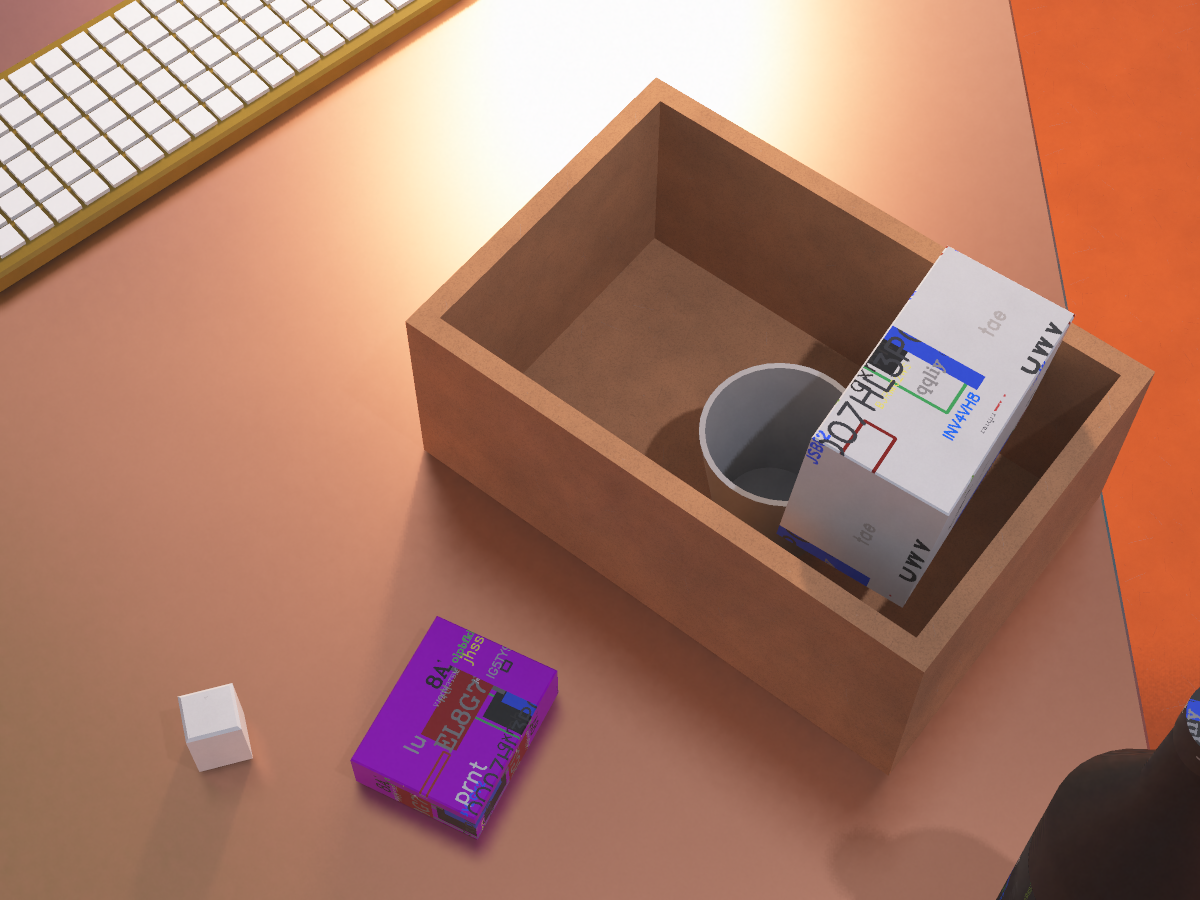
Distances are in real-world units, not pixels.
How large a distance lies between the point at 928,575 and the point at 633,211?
0.256 m

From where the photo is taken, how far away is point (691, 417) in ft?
3.442

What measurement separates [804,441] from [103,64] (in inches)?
19.24

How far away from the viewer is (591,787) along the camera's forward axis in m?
0.942

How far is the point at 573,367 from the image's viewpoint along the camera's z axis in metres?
1.066

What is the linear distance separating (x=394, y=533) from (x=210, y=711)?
14.6cm

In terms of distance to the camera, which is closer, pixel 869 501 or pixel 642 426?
pixel 869 501

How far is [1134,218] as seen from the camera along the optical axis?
75.11 inches

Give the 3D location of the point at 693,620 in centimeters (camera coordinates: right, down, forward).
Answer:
(4.7, 8.5, 96.7)

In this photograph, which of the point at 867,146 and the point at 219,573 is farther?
the point at 867,146

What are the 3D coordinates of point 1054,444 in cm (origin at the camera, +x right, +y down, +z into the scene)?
(23.4, -0.3, 99.9)

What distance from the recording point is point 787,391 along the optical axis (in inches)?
38.65

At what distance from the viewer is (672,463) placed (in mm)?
1034

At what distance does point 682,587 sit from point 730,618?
1.14 inches

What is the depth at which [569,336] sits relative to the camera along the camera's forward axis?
3.532ft

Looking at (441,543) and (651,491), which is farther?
(441,543)

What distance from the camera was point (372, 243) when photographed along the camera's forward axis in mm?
1114

